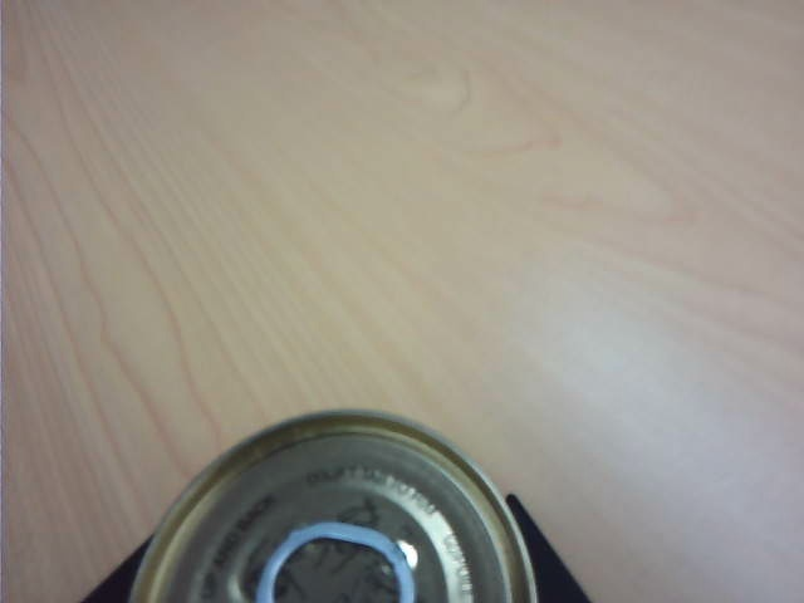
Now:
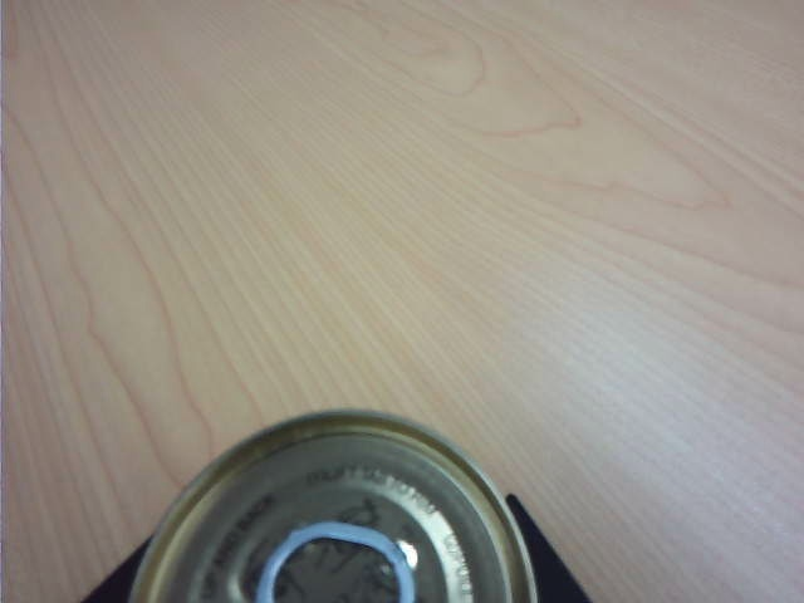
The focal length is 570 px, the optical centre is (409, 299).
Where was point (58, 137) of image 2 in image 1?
[66, 155]
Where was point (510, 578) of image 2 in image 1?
on the gripper
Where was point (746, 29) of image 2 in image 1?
[715, 52]
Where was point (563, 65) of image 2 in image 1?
[544, 87]
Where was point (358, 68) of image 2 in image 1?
[352, 89]
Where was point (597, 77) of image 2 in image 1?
[575, 98]
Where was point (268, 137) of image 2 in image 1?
[267, 155]
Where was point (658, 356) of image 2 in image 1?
[629, 357]
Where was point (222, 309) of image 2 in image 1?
[227, 317]
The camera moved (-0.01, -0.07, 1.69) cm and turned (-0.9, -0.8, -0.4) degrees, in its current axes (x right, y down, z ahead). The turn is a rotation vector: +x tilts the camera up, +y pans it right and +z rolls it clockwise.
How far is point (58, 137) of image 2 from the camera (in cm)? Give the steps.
Same point in image 1: (66, 155)
Lens distortion: small
Corrected for the turn = (66, 155) rotated by (0.9, 0.8, 0.4) degrees = (76, 144)
Parallax in x = 76 − 58 = 18 px
Pixels from centre = 76 − 409 = -333 px
Depth = (focal length × move right − pixels from centre × move ahead) ÷ parallax = (570 × (-0.01) − (-333) × 1.69) ÷ 18 = (-5.7 − (-562.77)) ÷ 18 = 557.07 ÷ 18 = 30.9 cm
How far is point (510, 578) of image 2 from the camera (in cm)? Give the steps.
Same point in image 1: it moves with the camera, so can't triangulate
Depth ≈ 8.0 cm
